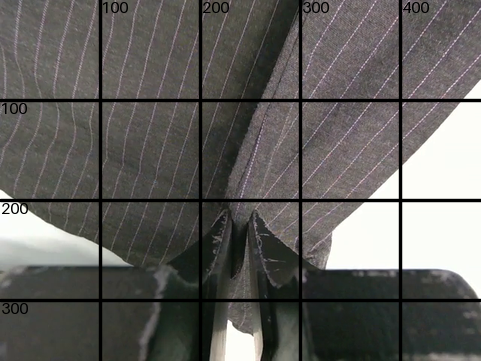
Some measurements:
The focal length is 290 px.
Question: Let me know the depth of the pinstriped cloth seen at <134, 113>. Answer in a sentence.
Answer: Measured from the camera, the pinstriped cloth seen at <134, 113> is 0.177 metres away.

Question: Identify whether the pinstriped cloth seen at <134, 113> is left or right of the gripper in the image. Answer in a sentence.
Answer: With respect to the fingers, the pinstriped cloth seen at <134, 113> is located on the left.

